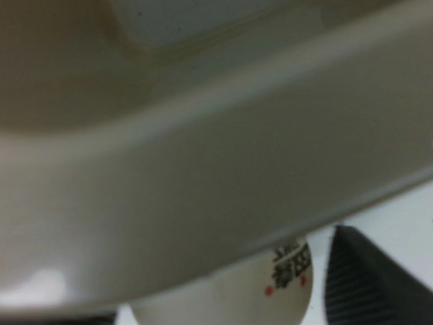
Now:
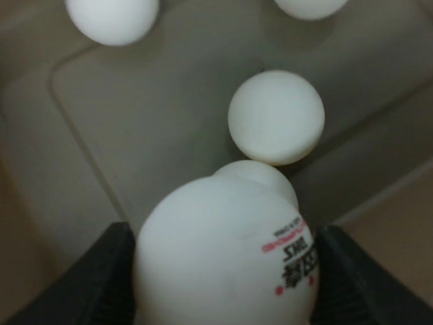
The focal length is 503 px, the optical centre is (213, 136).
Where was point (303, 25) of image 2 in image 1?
out of view
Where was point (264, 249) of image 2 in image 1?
moved
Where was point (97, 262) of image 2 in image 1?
on the gripper
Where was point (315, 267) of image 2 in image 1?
on the gripper
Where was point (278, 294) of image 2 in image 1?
moved
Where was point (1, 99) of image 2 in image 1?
out of view
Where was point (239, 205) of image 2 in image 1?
moved
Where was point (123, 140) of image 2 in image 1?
out of view
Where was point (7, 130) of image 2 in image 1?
out of view
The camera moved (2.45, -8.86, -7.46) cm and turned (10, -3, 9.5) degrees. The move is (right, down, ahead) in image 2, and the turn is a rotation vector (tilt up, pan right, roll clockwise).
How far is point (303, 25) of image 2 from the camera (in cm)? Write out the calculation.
Match in image 1: out of view, so can't triangulate
Estimated depth ≈ 23.7 cm
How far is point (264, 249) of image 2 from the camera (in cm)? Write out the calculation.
Match in image 1: it moved, so can't triangulate
Estimated depth ≈ 9.8 cm
